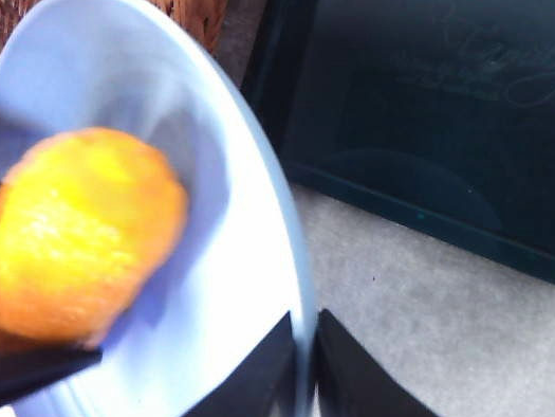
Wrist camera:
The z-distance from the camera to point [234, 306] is 140 millimeters.
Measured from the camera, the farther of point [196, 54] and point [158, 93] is point [158, 93].
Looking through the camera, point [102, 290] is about 135 millimeters away.
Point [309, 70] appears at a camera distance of 267 millimeters.
